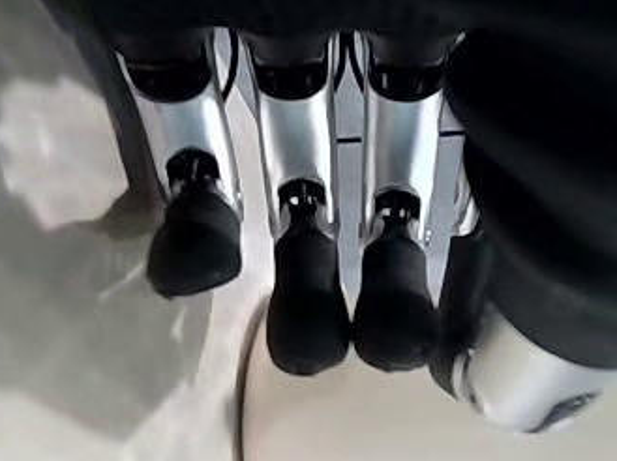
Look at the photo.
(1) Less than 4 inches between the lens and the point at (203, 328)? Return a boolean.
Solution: false
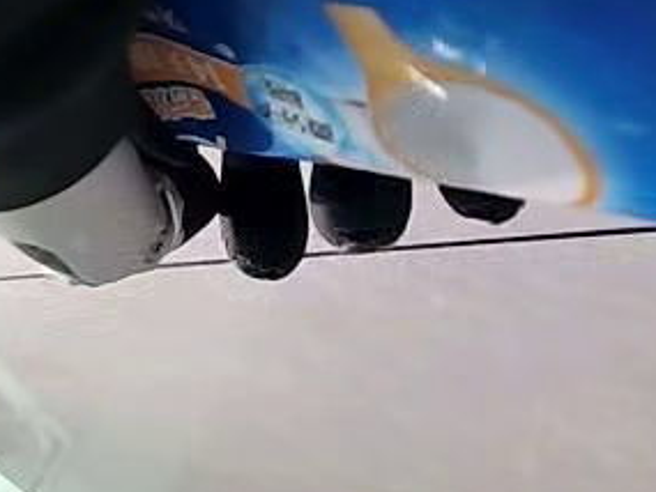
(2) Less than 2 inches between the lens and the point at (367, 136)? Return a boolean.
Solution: false
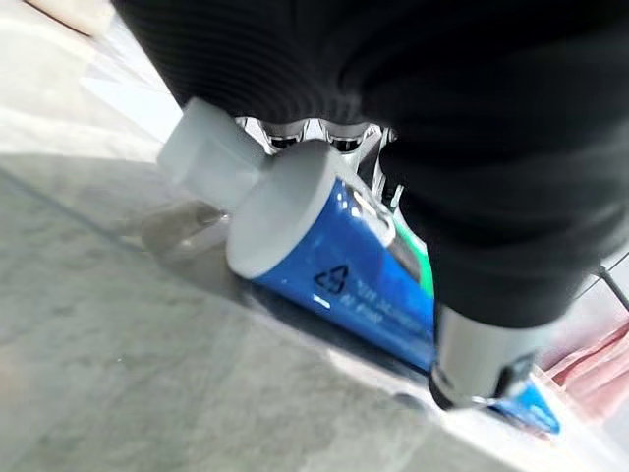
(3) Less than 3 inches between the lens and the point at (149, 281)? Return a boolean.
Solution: false
